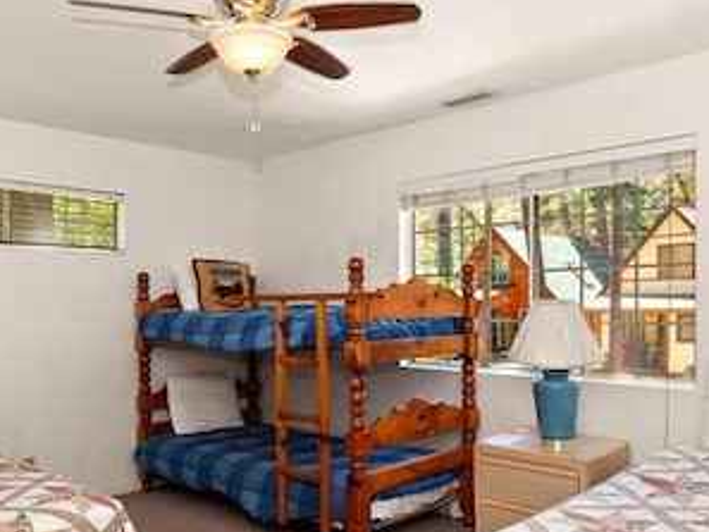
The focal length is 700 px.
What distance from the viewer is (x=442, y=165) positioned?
4000mm

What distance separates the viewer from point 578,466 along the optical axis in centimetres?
280

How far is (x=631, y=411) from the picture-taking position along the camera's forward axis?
320cm

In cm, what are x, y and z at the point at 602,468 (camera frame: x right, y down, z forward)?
(104, 86, 291)

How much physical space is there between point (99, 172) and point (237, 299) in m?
1.15

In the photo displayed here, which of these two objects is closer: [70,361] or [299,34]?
[299,34]

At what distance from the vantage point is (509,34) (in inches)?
112

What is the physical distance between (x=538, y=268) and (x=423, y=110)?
1058 millimetres

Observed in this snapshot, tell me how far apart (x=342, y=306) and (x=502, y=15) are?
59.3 inches

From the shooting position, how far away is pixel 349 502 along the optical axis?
10.1ft

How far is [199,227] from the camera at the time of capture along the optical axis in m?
4.77

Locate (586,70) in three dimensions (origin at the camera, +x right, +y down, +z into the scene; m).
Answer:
(1.05, -0.88, 3.28)

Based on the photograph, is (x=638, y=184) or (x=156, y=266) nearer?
(x=638, y=184)

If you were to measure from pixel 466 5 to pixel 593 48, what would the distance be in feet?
2.44

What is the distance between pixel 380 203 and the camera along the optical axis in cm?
433

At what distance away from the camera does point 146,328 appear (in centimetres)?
429

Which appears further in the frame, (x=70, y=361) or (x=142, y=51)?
(x=70, y=361)

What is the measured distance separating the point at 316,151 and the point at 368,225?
707mm

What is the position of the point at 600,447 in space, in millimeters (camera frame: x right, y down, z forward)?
(1081, 806, 3059)

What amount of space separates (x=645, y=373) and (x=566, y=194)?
98cm

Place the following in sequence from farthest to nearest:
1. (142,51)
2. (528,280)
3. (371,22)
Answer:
1. (528,280)
2. (142,51)
3. (371,22)

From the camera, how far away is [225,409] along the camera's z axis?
14.8 ft

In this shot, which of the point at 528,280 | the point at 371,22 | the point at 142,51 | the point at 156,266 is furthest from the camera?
the point at 156,266
